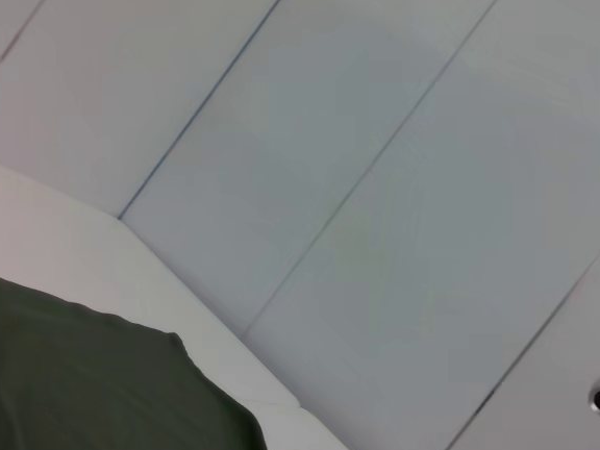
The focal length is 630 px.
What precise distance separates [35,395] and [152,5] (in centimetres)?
77.9

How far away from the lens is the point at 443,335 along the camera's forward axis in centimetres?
98.0

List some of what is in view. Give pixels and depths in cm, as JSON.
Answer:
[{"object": "shirt", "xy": [73, 399], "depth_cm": 53.5}]

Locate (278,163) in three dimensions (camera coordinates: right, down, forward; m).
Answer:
(-0.040, -0.117, 1.193)

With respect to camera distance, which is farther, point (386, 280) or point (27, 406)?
point (386, 280)

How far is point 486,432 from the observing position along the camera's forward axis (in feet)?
2.99

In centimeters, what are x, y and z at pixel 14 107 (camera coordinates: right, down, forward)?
(-44.9, -18.4, 100.7)

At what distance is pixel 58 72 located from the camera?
1.03 metres

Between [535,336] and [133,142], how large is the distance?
2.583 feet

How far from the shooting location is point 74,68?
104.5 cm

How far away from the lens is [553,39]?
104.3cm

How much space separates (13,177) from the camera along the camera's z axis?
1027 mm

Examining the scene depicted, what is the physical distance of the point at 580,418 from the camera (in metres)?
0.87

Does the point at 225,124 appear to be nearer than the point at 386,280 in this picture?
No

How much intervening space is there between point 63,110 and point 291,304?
50.5cm

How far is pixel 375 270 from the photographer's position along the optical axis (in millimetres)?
1058

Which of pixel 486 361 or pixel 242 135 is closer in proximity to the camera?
pixel 486 361

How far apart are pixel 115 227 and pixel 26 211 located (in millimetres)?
286
